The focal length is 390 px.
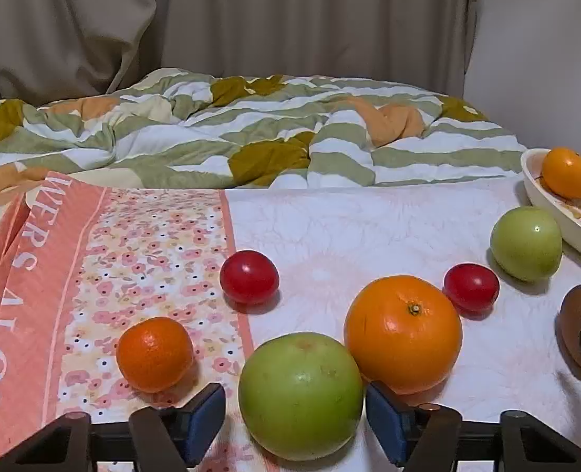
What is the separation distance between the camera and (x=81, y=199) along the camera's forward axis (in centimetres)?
32.1

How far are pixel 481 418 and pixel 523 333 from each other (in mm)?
74

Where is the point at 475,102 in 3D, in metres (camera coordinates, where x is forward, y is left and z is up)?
(1.289, -0.671, 0.522)

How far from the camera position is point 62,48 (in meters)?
0.995

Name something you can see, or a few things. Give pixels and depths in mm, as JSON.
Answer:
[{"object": "mandarin", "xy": [156, 354], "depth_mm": 161}, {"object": "large orange", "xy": [403, 333], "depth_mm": 159}, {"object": "green apple", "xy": [300, 396], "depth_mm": 126}, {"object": "crumpled quilt", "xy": [192, 136], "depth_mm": 777}]

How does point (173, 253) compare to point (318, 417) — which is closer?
point (318, 417)

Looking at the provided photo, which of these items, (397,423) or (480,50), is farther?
(480,50)

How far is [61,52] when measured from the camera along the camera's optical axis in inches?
39.30

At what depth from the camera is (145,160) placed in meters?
0.722

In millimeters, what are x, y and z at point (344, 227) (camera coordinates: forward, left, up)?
(283, -39, 7)

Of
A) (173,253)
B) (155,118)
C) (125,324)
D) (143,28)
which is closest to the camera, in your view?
(125,324)

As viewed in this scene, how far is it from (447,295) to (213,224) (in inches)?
6.56

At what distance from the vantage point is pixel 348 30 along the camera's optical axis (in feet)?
4.220

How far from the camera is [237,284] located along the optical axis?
209mm

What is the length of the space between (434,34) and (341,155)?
1.035m

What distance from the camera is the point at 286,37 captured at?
127.2cm

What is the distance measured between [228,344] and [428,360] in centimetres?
10.2

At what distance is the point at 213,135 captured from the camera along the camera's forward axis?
2.769 ft
